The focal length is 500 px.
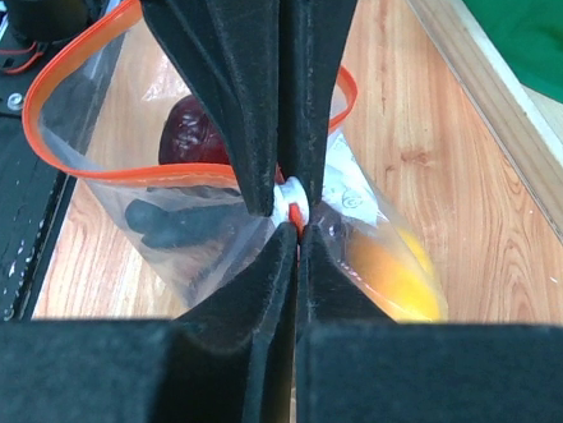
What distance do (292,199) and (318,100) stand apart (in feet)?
0.101

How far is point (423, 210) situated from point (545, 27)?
0.826 ft

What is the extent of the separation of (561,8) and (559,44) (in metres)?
0.041

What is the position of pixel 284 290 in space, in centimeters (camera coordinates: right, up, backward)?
(0.1, -1.5, -9.7)

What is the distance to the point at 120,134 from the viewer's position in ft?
1.375

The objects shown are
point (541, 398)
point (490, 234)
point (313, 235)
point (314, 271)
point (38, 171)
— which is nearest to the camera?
point (541, 398)

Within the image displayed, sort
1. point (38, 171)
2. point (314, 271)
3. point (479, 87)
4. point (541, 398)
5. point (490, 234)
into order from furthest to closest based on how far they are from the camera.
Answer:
point (479, 87)
point (490, 234)
point (38, 171)
point (314, 271)
point (541, 398)

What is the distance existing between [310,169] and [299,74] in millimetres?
29

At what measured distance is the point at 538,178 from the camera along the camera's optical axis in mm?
431

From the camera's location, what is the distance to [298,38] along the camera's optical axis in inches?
4.73

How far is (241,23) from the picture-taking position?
0.364 ft

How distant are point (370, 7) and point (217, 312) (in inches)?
19.68

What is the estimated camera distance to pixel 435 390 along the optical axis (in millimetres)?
31

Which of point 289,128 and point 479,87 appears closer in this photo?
point 289,128

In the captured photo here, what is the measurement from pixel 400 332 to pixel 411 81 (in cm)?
48.4

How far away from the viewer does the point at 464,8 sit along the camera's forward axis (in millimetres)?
458

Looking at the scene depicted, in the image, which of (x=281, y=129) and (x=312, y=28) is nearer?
(x=312, y=28)

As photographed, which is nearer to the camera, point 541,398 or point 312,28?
point 541,398

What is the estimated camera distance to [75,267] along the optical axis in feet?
1.238

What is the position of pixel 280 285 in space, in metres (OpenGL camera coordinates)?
(0.000, -0.014, -0.099)

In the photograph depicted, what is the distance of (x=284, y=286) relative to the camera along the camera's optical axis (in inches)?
3.89

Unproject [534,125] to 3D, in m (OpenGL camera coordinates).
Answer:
(0.222, 0.075, -0.415)

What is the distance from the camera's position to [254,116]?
12.9cm
